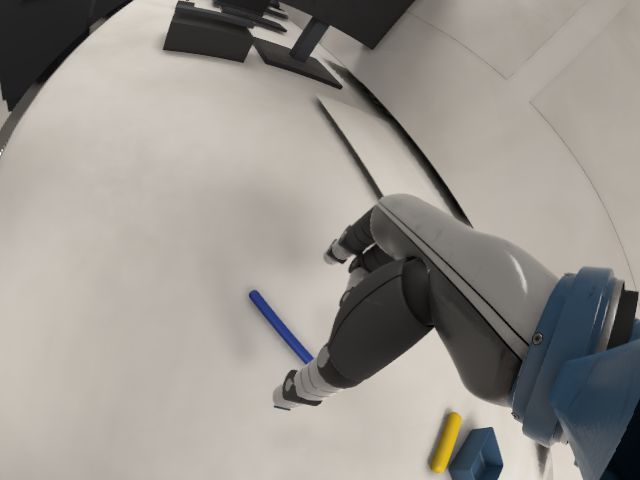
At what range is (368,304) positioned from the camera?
0.103 m

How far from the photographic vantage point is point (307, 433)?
0.704ft

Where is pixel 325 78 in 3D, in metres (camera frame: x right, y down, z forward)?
(0.022, -0.644, 0.836)

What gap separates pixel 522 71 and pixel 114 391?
1.072m

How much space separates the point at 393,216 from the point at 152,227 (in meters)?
0.263

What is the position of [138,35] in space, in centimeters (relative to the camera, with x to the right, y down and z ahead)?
(-56.5, -63.6, 42.1)

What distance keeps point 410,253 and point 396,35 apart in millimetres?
1099

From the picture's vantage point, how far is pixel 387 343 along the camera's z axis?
10.0cm

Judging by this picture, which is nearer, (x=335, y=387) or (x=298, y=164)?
(x=335, y=387)

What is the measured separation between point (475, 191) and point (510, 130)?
228mm

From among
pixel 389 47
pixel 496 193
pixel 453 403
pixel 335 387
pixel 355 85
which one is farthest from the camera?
pixel 355 85

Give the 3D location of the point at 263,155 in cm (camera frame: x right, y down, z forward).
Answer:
(-10.1, -15.1, 41.5)

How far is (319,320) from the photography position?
30.6cm

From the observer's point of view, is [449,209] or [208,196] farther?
[449,209]

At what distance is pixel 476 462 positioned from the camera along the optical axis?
0.932ft

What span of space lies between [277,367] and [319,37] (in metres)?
1.062

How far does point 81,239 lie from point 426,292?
0.323 metres

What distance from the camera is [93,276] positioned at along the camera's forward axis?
0.582 ft

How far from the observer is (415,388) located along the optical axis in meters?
0.323

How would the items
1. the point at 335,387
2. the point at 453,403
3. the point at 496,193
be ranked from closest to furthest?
the point at 335,387 < the point at 453,403 < the point at 496,193

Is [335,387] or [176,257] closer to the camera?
[335,387]

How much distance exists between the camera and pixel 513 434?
1.283 ft

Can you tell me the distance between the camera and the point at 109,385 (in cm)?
13.9
